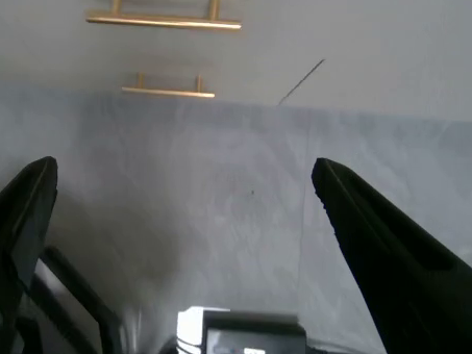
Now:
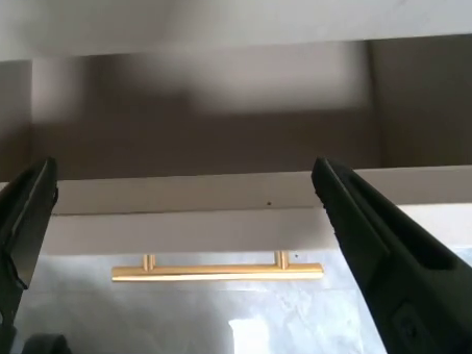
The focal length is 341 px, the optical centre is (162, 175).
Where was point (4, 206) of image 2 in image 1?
on the gripper
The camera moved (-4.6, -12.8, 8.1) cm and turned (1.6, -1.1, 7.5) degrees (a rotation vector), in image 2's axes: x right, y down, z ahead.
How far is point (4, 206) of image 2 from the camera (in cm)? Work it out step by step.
Match in image 1: it moves with the camera, so can't triangulate
Depth by eye ≈ 10.3 cm
